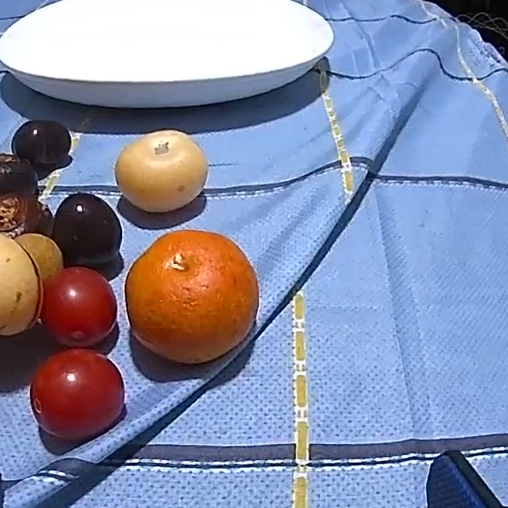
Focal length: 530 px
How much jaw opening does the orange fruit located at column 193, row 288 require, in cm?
Close to 4.5 centimetres.
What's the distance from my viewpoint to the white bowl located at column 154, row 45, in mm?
398 millimetres or so.
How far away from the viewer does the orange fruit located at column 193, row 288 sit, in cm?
Looks like 17.0 centimetres.
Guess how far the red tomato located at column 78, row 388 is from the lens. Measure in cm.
15.8 centimetres or so.
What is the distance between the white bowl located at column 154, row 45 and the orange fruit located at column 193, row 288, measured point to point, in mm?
About 316 millimetres, straight-line.
